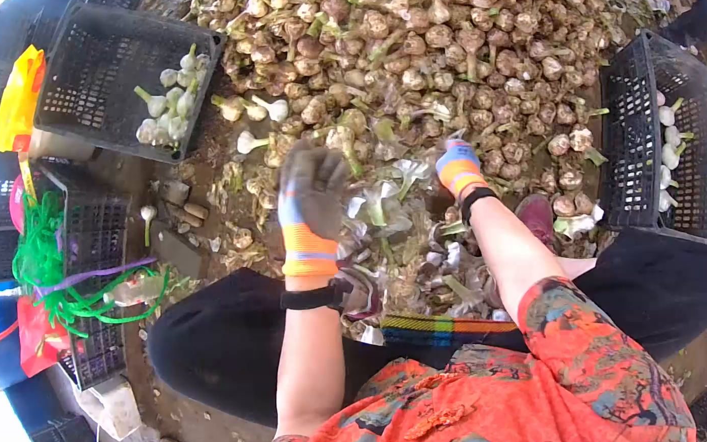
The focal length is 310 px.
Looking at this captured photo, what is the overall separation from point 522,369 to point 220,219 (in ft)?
2.35

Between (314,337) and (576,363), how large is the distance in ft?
0.85

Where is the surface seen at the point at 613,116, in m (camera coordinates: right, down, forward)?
(0.614, -0.247, 0.518)

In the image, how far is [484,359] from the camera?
0.33m

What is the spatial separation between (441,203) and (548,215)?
23.9 centimetres

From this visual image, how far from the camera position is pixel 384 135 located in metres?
0.63

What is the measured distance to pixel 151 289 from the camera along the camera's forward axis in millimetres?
707

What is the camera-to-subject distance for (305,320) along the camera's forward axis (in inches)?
13.05

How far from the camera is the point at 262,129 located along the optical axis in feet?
2.37

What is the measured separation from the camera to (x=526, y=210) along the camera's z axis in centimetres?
57.6

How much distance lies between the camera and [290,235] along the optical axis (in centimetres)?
34.6

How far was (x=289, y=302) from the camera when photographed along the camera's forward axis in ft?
1.16

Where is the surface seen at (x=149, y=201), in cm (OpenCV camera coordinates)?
(-60.2, -5.1, 77.4)

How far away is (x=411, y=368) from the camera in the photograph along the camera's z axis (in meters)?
0.36

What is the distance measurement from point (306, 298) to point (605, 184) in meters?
0.70

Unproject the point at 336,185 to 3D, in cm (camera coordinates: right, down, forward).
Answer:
(-2.3, -4.7, 41.4)

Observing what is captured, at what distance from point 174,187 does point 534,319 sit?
873 millimetres
